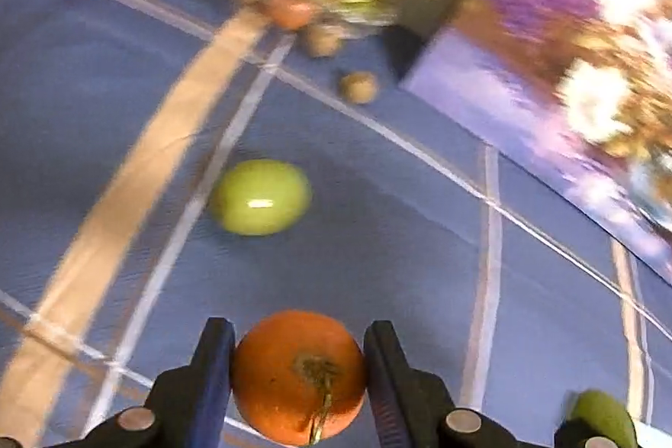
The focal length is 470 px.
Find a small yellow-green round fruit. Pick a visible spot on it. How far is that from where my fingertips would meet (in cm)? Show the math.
Where the fingertips would meet: pixel (291, 328), depth: about 13.1 cm
Small yellow-green round fruit: pixel (257, 196), depth: about 23.3 cm
Forward = object depth - fingertip depth = 23.3 - 13.1 = 10.2 cm
Right of the fingertips: about -1.7 cm
Down from the fingertips: about -4.0 cm
Straight-line distance = sqrt(forward^2 + right^2 + down^2) = sqrt(10.2^2 + (-1.7)^2 + (-4.0)^2) = 11.1 cm
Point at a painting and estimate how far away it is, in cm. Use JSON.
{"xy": [618, 48], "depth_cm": 30.8}
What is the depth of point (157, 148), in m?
0.255
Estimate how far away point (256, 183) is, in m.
0.234
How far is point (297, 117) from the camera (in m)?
0.310
